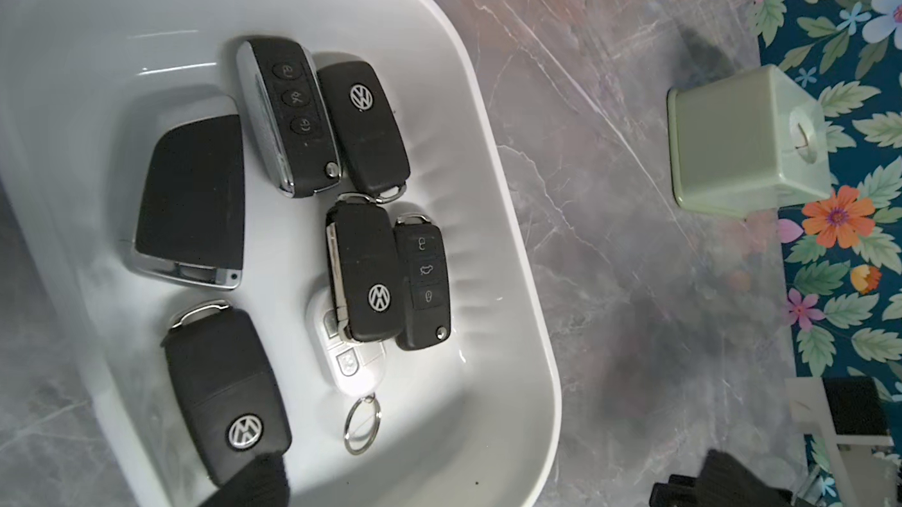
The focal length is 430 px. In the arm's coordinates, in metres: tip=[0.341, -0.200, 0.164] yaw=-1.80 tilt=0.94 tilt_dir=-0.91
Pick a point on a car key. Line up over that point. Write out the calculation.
Car key: pixel (361, 113)
Where the gripper would land: (299, 395)
Gap right in the picture ≈ 0.012 m
Gap up in the picture ≈ 0.130 m
Picture right, in the arm's axes = (cos(yaw), sin(yaw)) = (cos(-1.80), sin(-1.80)) = (-0.227, -0.974)
Picture up, in the arm's axes = (-sin(yaw), cos(yaw)) = (0.974, -0.227)
Move = gap right × picture right + gap up × picture up = 0.012 × (-0.227, -0.974) + 0.130 × (0.974, -0.227) = (0.124, -0.041) m
Target = tip + move = (0.341, -0.200) + (0.124, -0.041) = (0.465, -0.241) m
Distance to move = √(0.124² + (-0.041)²) = 0.131 m
Lined up before moving (within 0.02 m)? 0.131 ≥ 0.02, so no
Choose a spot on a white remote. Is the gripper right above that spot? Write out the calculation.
White remote: pixel (352, 360)
Where the gripper would land: (299, 395)
Gap right in the picture ≈ 0.020 m
Gap up in the picture ≈ 0.015 m
Picture right, in the arm's axes = (cos(yaw), sin(yaw)) = (cos(-1.80), sin(-1.80)) = (-0.227, -0.974)
Picture up, in the arm's axes = (-sin(yaw), cos(yaw)) = (0.974, -0.227)
Move = gap right × picture right + gap up × picture up = 0.020 × (-0.227, -0.974) + 0.015 × (0.974, -0.227) = (0.010, -0.023) m
Target = tip + move = (0.341, -0.200) + (0.010, -0.023) = (0.351, -0.223) m
Distance to move = √(0.010² + (-0.023)²) = 0.025 m
Lined up (within 0.02 m)? 0.025 ≥ 0.02, so no
